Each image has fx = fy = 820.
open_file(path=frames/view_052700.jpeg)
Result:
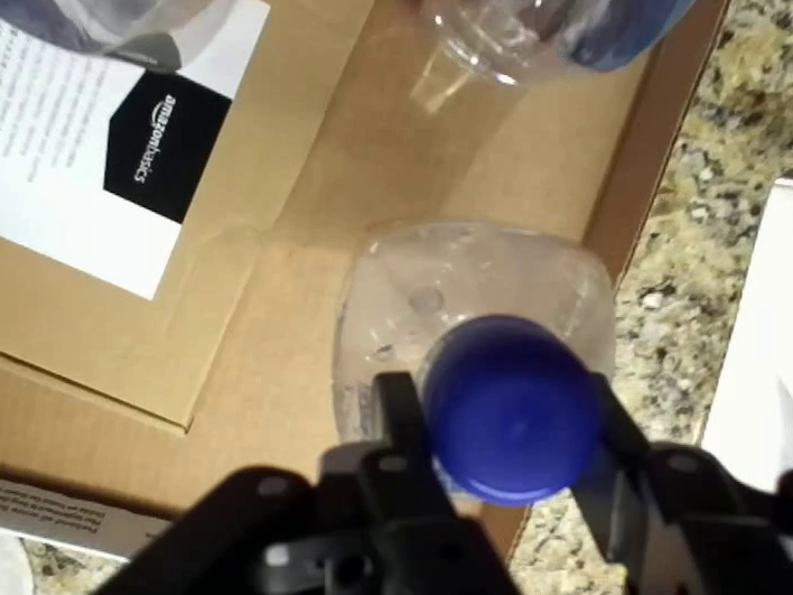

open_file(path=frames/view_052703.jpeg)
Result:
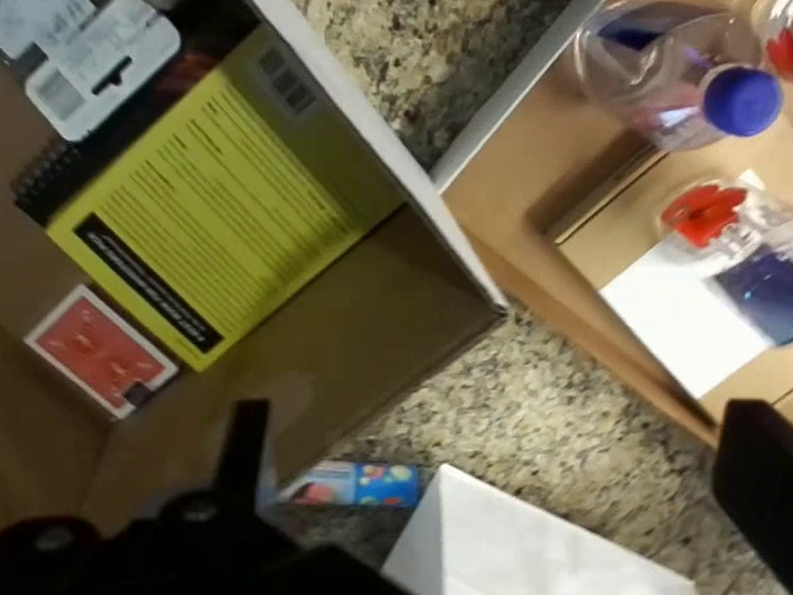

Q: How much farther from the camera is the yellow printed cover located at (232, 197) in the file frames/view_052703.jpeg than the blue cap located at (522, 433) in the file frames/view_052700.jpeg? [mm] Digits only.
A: 377
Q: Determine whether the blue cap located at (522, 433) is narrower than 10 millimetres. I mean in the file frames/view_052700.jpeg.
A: No
